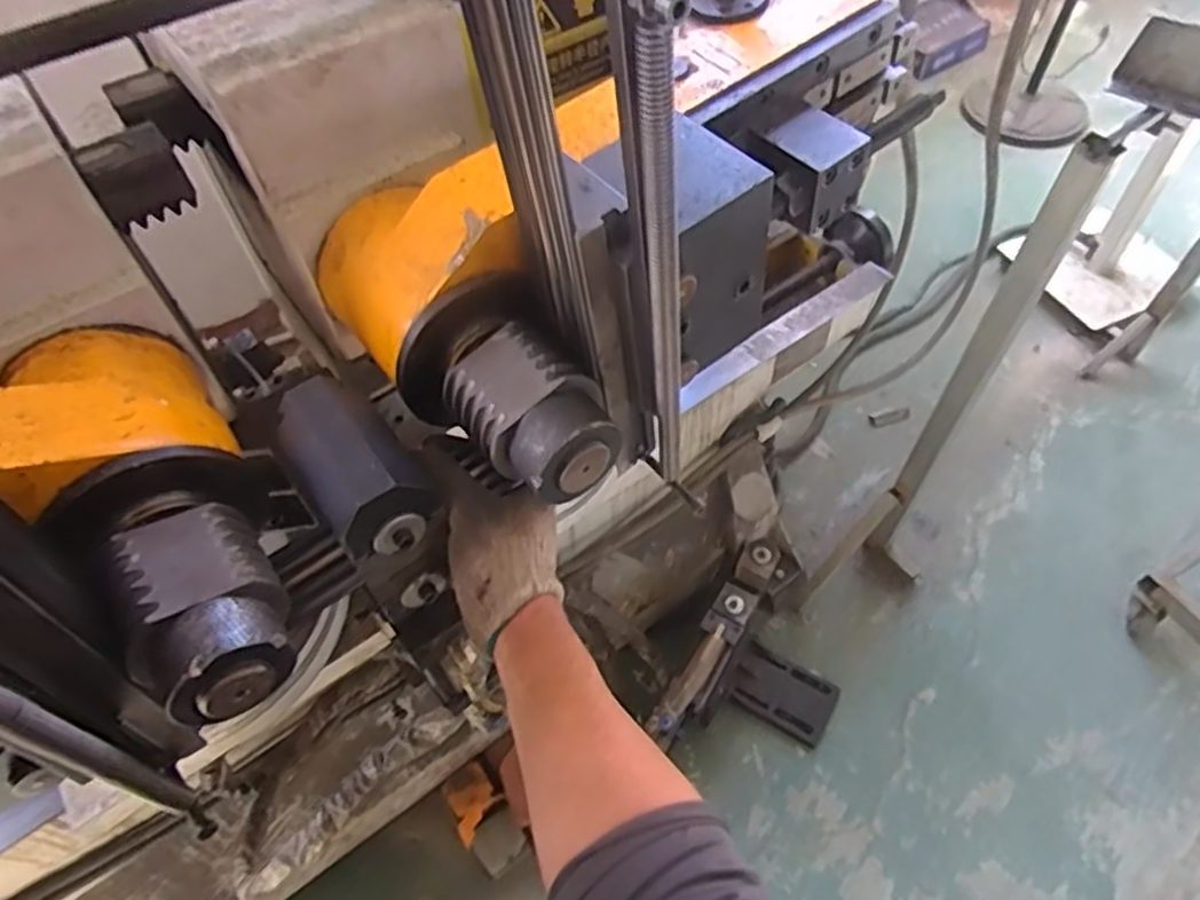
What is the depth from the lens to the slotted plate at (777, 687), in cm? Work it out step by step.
Edges: (736, 664), (830, 718)
Actual size across the view ~ 21.4 cm
Apparent size = sqrt((830 - 736)**2 + (718 - 664)**2) = 108 px
Focal length ~ 770 px
Distance from the camera = focal length * actual size / apparent size = 770 * 21.4 / 108 = 152.6 cm
